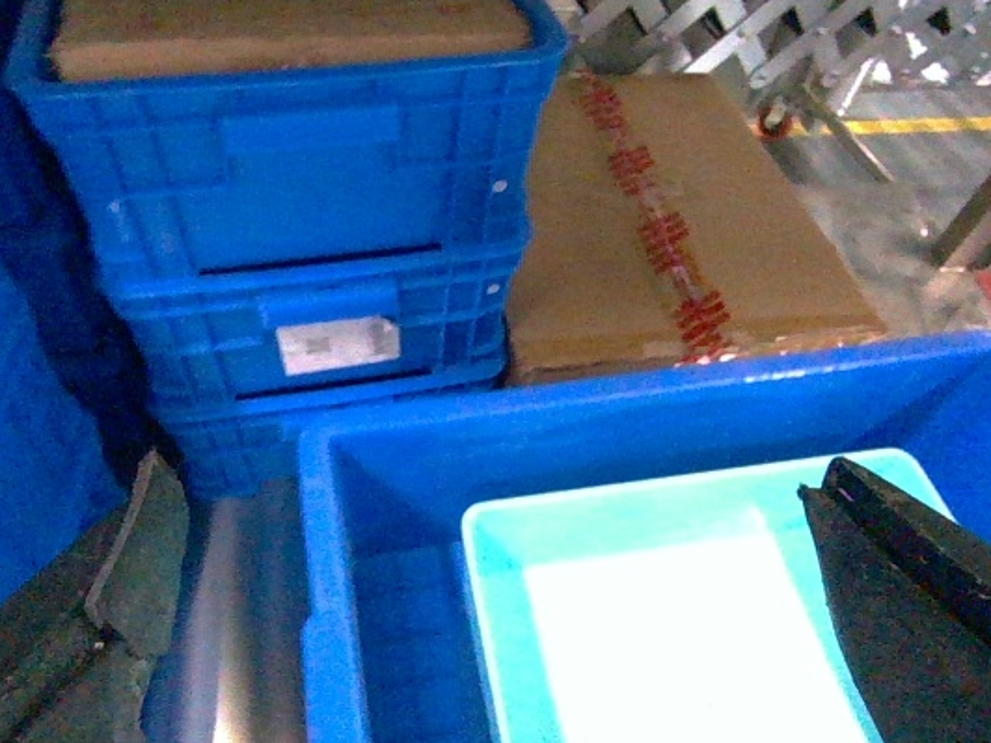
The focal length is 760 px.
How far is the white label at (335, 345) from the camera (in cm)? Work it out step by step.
True span ~ 9.6 cm
Opposite edges: (279, 352), (400, 338)
Span in pixels = sqrt((400 - 279)**2 + (352 - 338)**2) = 122 px
Distance from the camera = focal length * true span / span in pixels = 760 * 9.6 / 122 = 59.8 cm
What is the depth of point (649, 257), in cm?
76.9
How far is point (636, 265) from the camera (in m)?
0.759
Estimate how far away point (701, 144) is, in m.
0.900
